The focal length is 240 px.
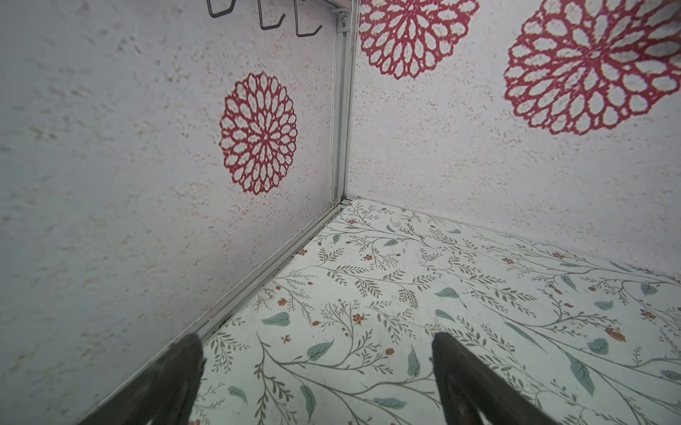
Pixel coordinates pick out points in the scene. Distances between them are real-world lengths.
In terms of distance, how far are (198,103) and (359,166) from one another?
0.40 meters

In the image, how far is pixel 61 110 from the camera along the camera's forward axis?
18.0 centimetres

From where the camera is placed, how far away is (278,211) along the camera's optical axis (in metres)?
0.45

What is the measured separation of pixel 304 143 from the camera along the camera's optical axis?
1.531 ft

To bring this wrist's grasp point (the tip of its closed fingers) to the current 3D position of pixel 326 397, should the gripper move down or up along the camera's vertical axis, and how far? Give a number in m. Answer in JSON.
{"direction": "down", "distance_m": 0.107}

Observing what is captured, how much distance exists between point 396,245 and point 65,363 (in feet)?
1.37

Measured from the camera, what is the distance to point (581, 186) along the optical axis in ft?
1.31

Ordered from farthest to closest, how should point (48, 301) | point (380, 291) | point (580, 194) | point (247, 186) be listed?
1. point (580, 194)
2. point (247, 186)
3. point (380, 291)
4. point (48, 301)

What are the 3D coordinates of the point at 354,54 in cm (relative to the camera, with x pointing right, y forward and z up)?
(7.1, 49.6, 30.4)

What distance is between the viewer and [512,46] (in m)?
0.38

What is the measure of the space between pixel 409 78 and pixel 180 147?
1.408 ft

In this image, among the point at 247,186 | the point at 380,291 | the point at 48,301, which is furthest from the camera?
the point at 247,186

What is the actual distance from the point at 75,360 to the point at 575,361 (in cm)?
49.5

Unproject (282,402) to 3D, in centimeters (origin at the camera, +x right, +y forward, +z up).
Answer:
(-3.3, 21.2, -16.0)

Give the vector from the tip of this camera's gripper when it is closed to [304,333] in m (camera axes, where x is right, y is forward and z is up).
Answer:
(-0.017, 0.174, -0.079)

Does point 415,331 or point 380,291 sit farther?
point 380,291

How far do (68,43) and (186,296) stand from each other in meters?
0.26

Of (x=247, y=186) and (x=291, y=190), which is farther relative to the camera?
(x=291, y=190)

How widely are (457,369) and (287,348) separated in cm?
21.1

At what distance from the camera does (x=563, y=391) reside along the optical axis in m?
0.22

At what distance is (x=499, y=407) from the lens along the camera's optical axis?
62 mm

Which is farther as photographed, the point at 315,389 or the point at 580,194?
the point at 580,194

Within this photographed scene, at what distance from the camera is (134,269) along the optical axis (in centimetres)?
25.2

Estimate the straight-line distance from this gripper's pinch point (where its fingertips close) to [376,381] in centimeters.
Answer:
17.6

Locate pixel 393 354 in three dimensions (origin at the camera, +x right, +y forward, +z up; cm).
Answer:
(7.7, 24.9, -14.2)

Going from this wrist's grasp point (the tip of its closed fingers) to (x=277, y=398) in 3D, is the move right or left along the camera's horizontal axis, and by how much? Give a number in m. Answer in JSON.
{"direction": "left", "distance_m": 0.038}

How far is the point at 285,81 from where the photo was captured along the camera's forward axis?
38.0 centimetres
